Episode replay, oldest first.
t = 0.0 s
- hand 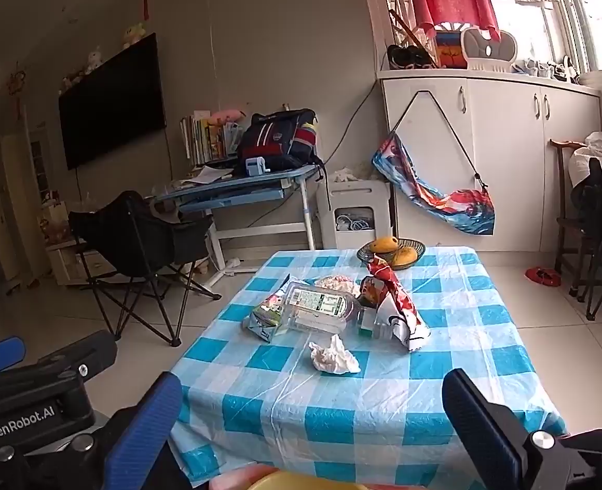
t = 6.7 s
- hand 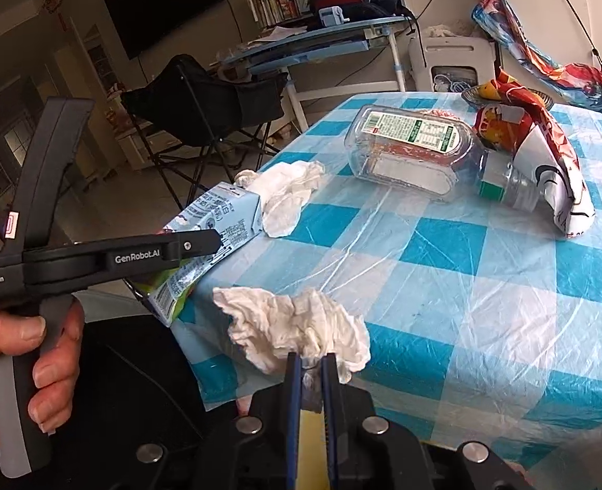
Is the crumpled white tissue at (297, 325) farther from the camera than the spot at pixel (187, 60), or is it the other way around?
spot at pixel (187, 60)
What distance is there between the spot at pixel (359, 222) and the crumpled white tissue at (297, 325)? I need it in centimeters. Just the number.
14
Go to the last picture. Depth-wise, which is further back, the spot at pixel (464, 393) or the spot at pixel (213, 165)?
spot at pixel (213, 165)
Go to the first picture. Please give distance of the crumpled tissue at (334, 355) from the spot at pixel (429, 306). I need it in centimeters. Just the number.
21
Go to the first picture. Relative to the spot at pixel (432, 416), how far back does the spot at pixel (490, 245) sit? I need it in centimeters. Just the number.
114
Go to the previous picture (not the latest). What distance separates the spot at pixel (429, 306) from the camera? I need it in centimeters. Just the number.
49
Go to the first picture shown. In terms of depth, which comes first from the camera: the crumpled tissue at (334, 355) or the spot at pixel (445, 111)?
crumpled tissue at (334, 355)
